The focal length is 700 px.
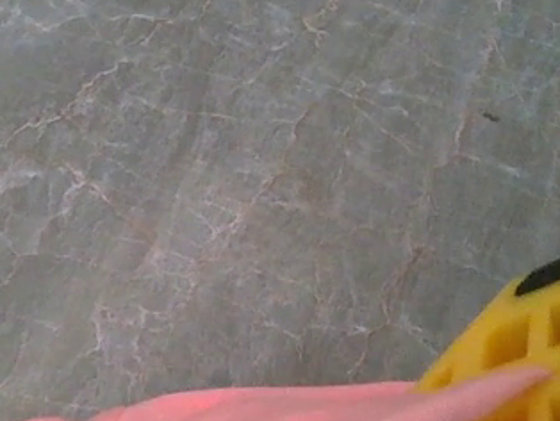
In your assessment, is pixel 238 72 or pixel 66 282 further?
pixel 238 72

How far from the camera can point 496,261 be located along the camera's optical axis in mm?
255

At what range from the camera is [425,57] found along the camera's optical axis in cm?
28.6

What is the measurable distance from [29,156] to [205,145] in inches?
2.36

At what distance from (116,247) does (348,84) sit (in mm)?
109

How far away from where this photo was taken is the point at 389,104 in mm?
273

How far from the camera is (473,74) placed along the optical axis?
0.289 m

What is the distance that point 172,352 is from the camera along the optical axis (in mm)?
212

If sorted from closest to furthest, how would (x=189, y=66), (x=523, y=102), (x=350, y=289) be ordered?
(x=350, y=289)
(x=189, y=66)
(x=523, y=102)

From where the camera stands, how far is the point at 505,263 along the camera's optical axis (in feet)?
0.838

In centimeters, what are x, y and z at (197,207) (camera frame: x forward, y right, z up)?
(23.5, -2.8, 0.1)

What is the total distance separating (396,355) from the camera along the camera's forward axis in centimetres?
23.0

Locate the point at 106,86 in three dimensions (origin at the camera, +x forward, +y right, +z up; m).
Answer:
(0.246, -0.061, 0.043)

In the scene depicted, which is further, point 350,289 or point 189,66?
point 189,66

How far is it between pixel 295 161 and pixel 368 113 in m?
0.036

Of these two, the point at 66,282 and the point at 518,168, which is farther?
the point at 518,168

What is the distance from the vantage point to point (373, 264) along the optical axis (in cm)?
24.2

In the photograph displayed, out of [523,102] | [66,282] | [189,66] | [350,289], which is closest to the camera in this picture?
[66,282]

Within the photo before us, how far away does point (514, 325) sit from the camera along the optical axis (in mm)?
137

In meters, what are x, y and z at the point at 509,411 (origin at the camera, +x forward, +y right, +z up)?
(0.121, 0.039, -0.034)

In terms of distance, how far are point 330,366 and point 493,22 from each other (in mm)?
163

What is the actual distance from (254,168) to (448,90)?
87mm

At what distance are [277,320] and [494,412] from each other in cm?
11.0
